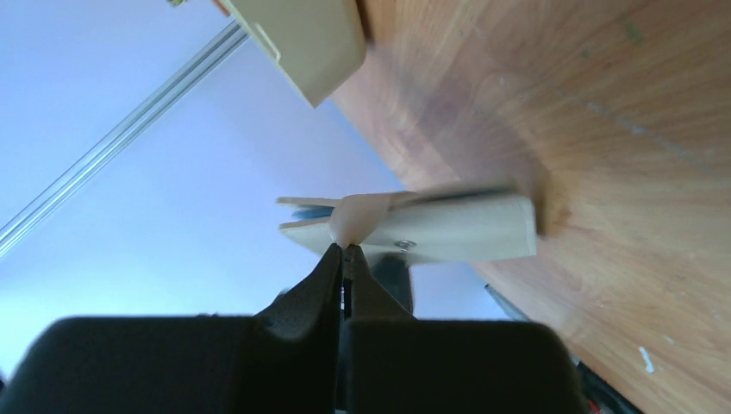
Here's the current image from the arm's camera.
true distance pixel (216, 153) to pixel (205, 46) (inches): 8.4
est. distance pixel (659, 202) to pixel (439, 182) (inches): 9.4
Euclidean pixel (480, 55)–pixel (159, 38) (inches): 28.3
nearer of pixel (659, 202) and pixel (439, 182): pixel (659, 202)
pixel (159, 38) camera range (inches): 25.7
